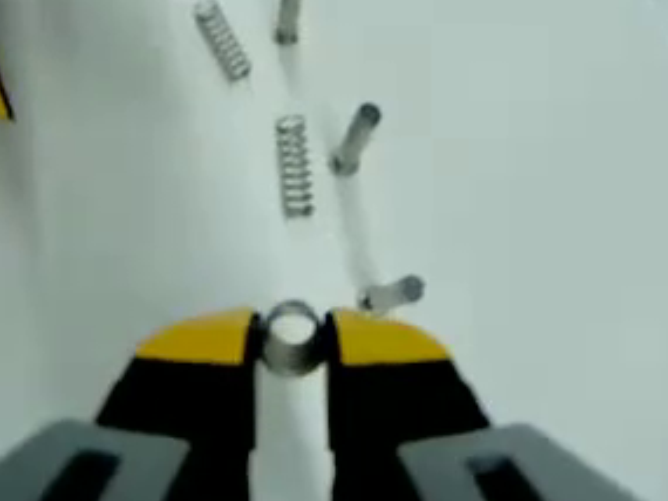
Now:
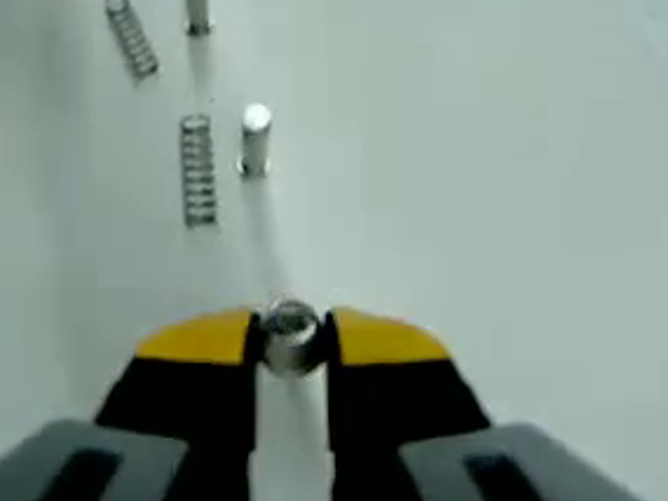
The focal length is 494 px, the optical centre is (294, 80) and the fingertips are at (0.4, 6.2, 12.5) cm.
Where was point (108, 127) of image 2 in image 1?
[200, 124]
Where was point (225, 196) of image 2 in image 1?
[319, 190]
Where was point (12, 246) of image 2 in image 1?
[104, 237]
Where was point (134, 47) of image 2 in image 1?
[227, 52]
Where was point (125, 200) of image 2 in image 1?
[223, 193]
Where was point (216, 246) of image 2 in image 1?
[311, 237]
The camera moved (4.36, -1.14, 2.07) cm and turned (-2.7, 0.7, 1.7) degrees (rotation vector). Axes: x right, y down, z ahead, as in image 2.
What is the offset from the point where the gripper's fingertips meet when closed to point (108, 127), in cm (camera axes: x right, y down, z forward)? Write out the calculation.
Match in image 1: (200, 124)
Lens distortion: too large to triangulate
Estimated depth: about 24.1 cm
Right of the camera: about -9.5 cm
Down from the camera: about 2.4 cm
Offset = (right, down, depth) - fingertips = (-9.5, 2.4, 24.1) - (0.4, 6.2, 12.5) = (-9.9, -3.8, 11.6) cm
Would the fingertips close on that exact spot? no
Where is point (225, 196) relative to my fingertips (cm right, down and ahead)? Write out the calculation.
Match in image 1: (319, 190)
Lens distortion: small
Corrected for the turn = (319, 190) rotated by (2.7, -0.7, -1.7) degrees = (316, 165)
Shift in x = 316 - 225 = 91 px
Pixels from centre = 316 - 294 = 22 px
Depth = (focal length * move right - pixels from centre * move ahead) / shift = (494 * 4.36 - 22 * 2.07) / 91 = (2153.84 - 45.54) / 91 = 2108.3 / 91 = 23.2 cm
Right of the camera: about -3.3 cm
Down from the camera: about 5.6 cm
Offset = (right, down, depth) - fingertips = (-3.3, 5.6, 23.2) - (0.4, 6.2, 12.5) = (-3.7, -0.6, 10.7) cm
Would the fingertips close on that exact spot? no
